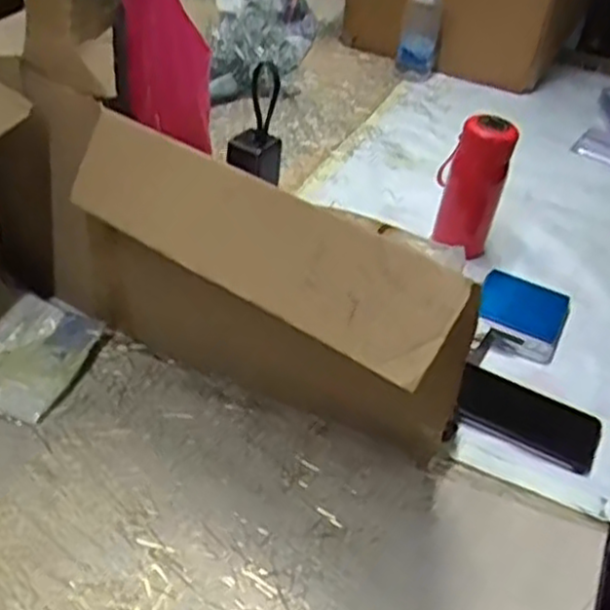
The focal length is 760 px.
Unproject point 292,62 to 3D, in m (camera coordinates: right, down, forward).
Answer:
(-0.023, -0.457, 1.434)

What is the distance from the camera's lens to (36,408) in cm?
73.6

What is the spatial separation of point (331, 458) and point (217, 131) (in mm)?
692

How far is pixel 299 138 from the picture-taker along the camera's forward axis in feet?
4.146

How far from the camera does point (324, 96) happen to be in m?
1.377

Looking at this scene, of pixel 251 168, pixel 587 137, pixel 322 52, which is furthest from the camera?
pixel 322 52

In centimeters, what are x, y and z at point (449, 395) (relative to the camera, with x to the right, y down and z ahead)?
(12.5, 7.8, 66.0)

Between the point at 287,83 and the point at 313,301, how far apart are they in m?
0.914

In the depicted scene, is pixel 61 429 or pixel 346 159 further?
pixel 346 159

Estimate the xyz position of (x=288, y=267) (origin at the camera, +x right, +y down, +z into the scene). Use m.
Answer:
(-0.012, -0.029, 0.583)

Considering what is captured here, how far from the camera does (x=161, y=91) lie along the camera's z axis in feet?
2.546

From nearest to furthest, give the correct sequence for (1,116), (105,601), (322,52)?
(105,601)
(1,116)
(322,52)

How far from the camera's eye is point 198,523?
665 millimetres

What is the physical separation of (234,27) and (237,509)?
36.25 inches

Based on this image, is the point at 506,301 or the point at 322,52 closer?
the point at 506,301

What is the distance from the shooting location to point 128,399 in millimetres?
769

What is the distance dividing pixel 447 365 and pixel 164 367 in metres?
0.318

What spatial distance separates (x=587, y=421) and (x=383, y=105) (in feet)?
2.644

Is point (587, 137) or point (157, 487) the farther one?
point (587, 137)

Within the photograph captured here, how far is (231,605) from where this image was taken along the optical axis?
0.608 metres

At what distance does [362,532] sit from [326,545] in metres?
0.036

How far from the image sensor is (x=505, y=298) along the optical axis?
103.4 cm

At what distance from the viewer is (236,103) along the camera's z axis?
4.341 feet
